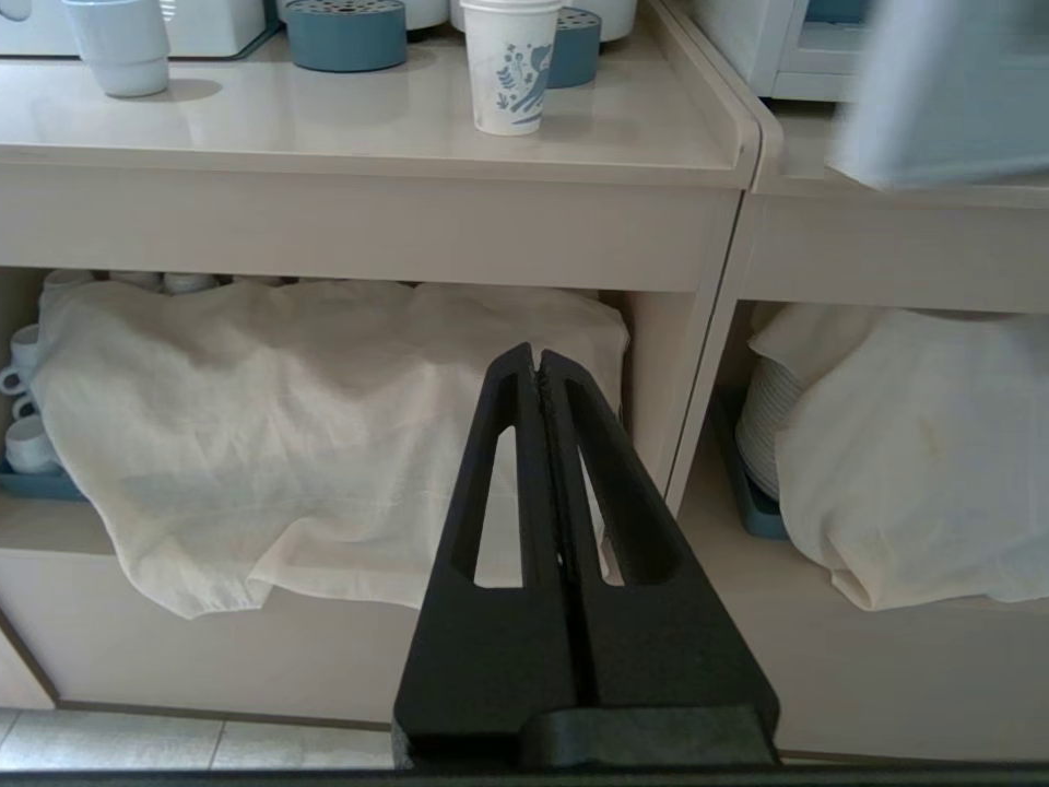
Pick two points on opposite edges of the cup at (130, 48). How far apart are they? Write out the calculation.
True size ≈ 7.1 cm
Edge pixels: (78, 48), (168, 48)
Size in pixels = 168 − 78 = 90 px
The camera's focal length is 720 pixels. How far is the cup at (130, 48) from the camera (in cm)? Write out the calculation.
Depth = focal length × true size ÷ size in pixels = 720 × 7.1 ÷ 90 = 56.8 cm
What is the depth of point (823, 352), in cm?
75.7
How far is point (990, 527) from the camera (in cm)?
79.1
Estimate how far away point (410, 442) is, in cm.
79.1
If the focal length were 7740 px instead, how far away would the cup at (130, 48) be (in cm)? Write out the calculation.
Depth = focal length × true size ÷ size in pixels = 7740 × 7.1 ÷ 90 = 610.6 cm
